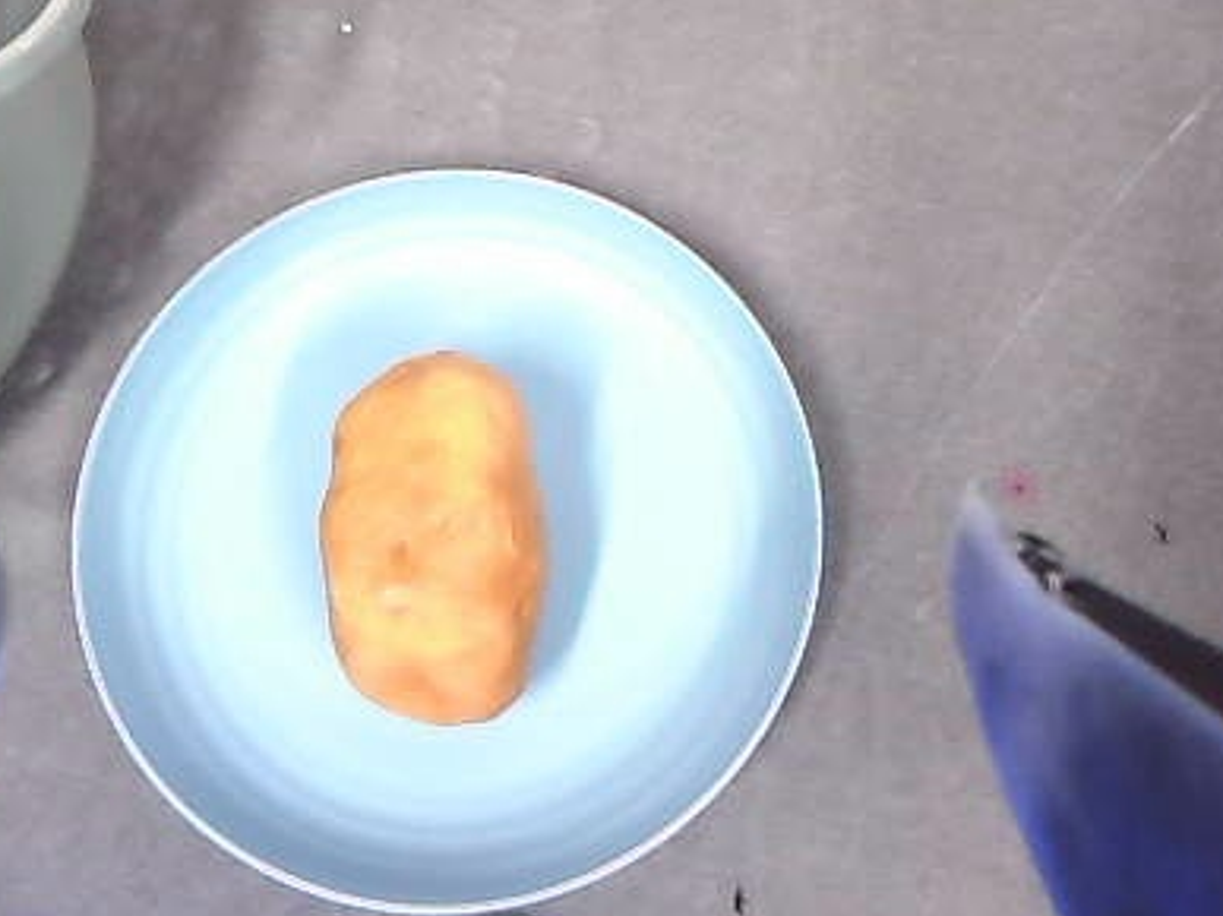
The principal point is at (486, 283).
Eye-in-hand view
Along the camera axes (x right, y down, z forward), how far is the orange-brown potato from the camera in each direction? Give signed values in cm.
-1.3, 5.5, 34.5

